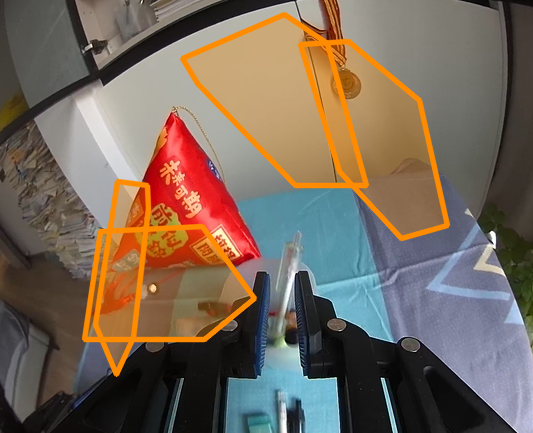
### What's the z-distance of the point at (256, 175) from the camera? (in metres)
0.611

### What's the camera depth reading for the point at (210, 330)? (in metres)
0.077

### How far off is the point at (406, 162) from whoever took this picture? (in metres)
0.388

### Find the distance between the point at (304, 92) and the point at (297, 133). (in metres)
0.099

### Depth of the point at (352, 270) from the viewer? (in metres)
0.251

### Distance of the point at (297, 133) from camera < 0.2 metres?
Nope.

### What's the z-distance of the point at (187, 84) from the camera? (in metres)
0.454

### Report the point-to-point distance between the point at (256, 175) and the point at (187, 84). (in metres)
0.285

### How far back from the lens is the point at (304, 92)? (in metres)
0.455

